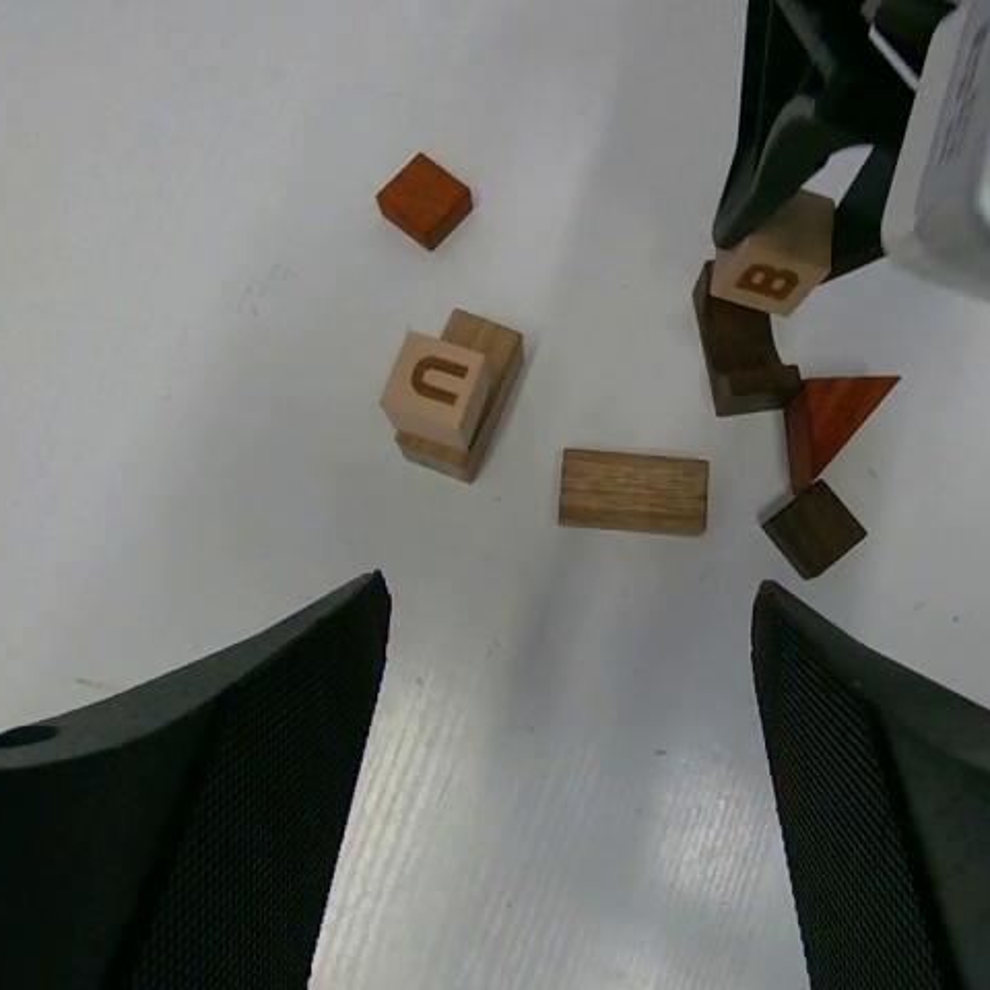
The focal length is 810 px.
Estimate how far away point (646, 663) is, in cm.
32.5
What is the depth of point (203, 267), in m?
0.346
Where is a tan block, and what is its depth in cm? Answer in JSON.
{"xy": [772, 269], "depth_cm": 25.4}
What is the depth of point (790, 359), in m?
0.358
